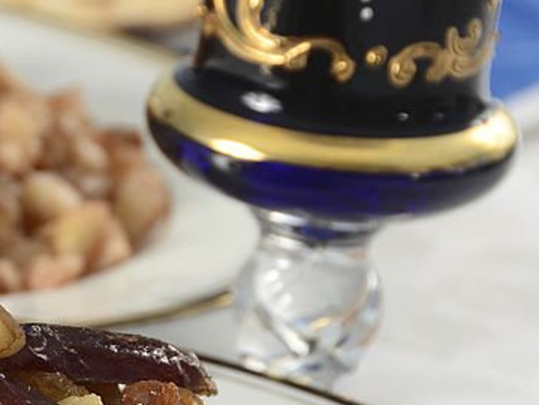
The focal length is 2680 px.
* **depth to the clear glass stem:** 17 inches.
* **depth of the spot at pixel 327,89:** 16 inches.
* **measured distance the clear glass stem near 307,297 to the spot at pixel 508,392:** 2 inches.
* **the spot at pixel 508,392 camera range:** 18 inches.
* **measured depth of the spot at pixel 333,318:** 17 inches.
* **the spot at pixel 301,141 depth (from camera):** 16 inches.
